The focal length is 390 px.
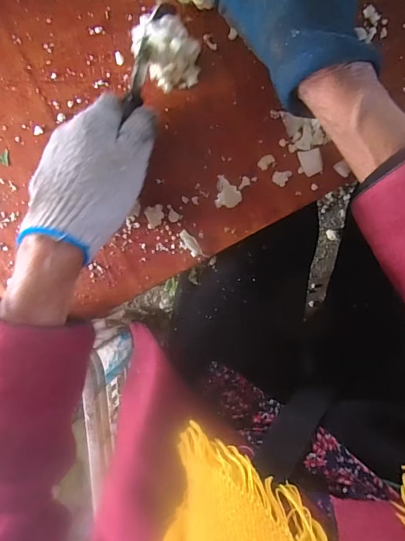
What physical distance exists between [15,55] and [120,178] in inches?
7.45

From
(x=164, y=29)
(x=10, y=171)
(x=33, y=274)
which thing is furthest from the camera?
(x=10, y=171)

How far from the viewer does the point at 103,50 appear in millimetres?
335

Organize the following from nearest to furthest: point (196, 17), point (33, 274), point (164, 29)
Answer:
point (33, 274) → point (164, 29) → point (196, 17)

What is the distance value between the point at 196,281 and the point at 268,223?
8.1 cm

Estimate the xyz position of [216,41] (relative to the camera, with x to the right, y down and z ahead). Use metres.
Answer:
(0.012, -0.188, 0.318)

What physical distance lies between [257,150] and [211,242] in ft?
0.276

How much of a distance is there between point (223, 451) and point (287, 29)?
0.843 ft

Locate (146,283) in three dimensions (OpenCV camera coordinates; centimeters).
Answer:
(-4.9, 1.1, 34.1)

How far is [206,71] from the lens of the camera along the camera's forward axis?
12.70 inches

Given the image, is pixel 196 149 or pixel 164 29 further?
pixel 196 149

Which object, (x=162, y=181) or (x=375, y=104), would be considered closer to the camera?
(x=375, y=104)

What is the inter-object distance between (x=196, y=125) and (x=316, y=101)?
103 mm

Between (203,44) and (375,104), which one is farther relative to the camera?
(203,44)

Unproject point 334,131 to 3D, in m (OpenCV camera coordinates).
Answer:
(0.093, -0.098, 0.273)

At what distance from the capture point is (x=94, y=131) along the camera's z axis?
26.3cm

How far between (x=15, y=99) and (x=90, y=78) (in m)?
0.073

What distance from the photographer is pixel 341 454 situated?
0.306 m

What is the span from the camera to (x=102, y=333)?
57.4cm

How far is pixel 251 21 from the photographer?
0.262 m

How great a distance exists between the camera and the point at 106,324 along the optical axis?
24.28 inches

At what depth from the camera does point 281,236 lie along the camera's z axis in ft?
1.331

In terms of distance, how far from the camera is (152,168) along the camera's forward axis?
1.091ft
